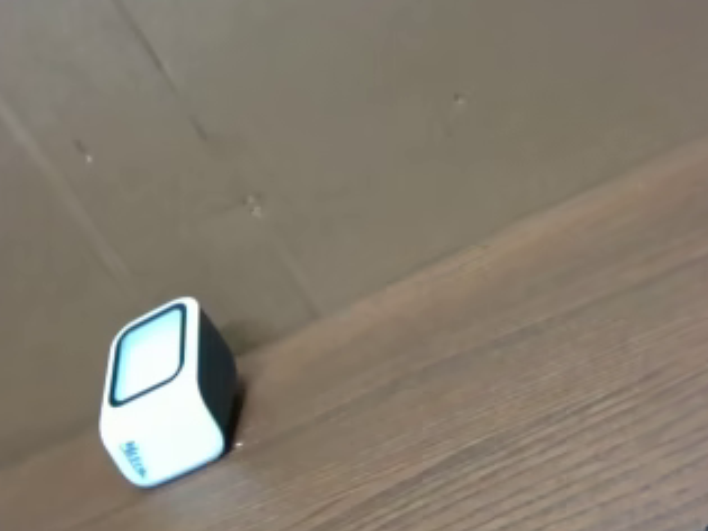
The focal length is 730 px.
The photo places the scanner @ x=167, y=392 at a depth of 527 mm.
The brown cardboard wall @ x=304, y=68 is at a depth of 577 mm.
Given the surface at x=434, y=365 and the surface at x=291, y=136, the farther one from the lens is the surface at x=291, y=136.
Of the two, the surface at x=3, y=433 and the surface at x=234, y=237, the farther is the surface at x=3, y=433.
